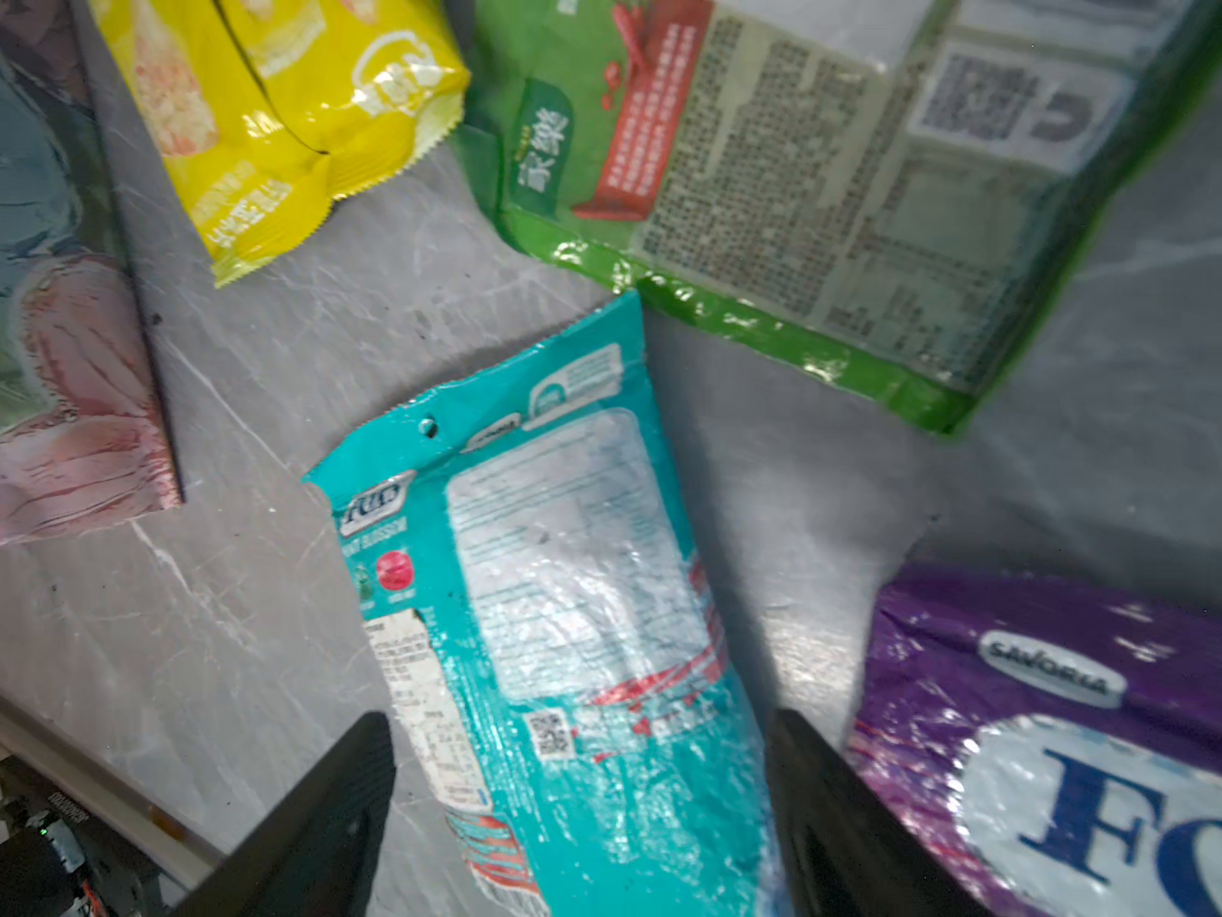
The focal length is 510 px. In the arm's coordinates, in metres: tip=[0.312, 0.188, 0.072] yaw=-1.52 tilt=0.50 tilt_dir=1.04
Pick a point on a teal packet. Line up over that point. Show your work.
Teal packet: pixel (560, 555)
Spot straight below the gripper: (632, 657)
Gap right in the picture ≈ -0.020 m
Gap up in the picture ≈ 0.020 m
Picture right, in the arm's axes = (cos(yaw), sin(yaw)) = (cos(-1.52), sin(-1.52)) = (0.051, -0.999)
Picture up, in the arm's axes = (-sin(yaw), cos(yaw)) = (0.999, 0.051)
Move = gap right · picture right + gap up · picture up = -0.020 · (0.051, -0.999) + 0.020 · (0.999, 0.051) = (0.019, 0.021) m
New position = tip + move = (0.312, 0.188) + (0.019, 0.021) = (0.331, 0.209) m
Length of the move = √(0.019² + 0.021²) = 0.028 m
Lined up to begin with (within 0.02 m)? 0.028 ≥ 0.02, so no
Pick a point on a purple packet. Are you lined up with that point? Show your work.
Purple packet: pixel (1053, 714)
Spot straight below the gripper: (632, 657)
Gap right in the picture ≈ 0.083 m
Gap up in the picture ≈ -0.001 m
Picture right, in the arm's axes = (cos(yaw), sin(yaw)) = (cos(-1.52), sin(-1.52)) = (0.051, -0.999)
Picture up, in the arm's axes = (-sin(yaw), cos(yaw)) = (0.999, 0.051)
Move = gap right · picture right + gap up · picture up = 0.083 · (0.051, -0.999) + (-0.001) · (0.999, 0.051) = (0.003, -0.083) m
New position = tip + move = (0.312, 0.188) + (0.003, -0.083) = (0.315, 0.105) m
Length of the move = √(0.003² + (-0.083)²) = 0.083 m
Lined up (within 0.02 m)? 0.083 ≥ 0.02, so no
